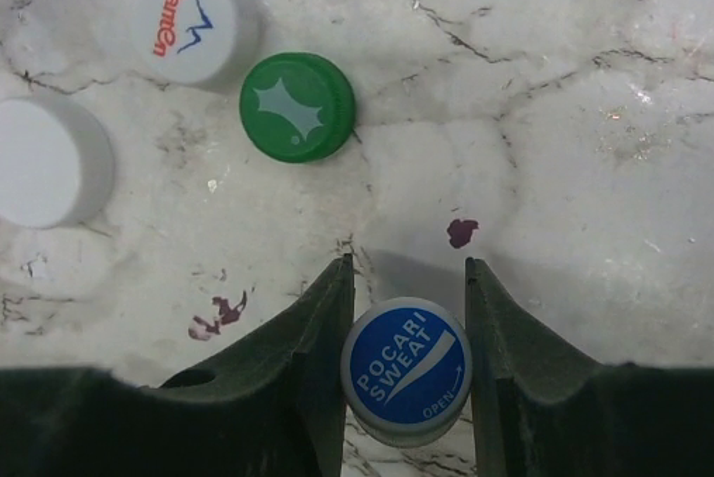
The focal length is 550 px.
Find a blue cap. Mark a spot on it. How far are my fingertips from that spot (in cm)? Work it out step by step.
Where the fingertips would meet: at (415, 274), depth ≈ 14.9 cm
Blue cap: at (405, 370), depth ≈ 11.2 cm
Ahead = object depth − fingertip depth = 11.2 − 14.9 = -3.7 cm
Right of the fingertips ≈ -0.1 cm
Down from the fingertips ≈ 1.5 cm
Total distance = √(ahead² + right² + down²) = √((-3.7)² + (-0.1)² + 1.5²) = 4.0 cm
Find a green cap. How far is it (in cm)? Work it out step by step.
Position in the image: (297, 107)
Edge pixels: (239, 108), (354, 108)
Size in pixels = 354 − 239 = 115 px
True size ≈ 3.1 cm
Distance from the camera = focal length × true size ÷ size in pixels = 550 × 3.1 ÷ 115 = 14.8 cm
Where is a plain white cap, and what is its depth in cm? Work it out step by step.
Position in the image: (40, 161)
Edge pixels: (49, 94), (49, 227)
Size in pixels = 227 − 94 = 133 px
True size ≈ 3.9 cm
Distance from the camera = focal length × true size ÷ size in pixels = 550 × 3.9 ÷ 133 = 16.1 cm
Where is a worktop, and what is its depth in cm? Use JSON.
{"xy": [686, 72], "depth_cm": 14.2}
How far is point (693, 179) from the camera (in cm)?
14.7
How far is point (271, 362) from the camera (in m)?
0.083
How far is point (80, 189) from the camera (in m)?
0.161
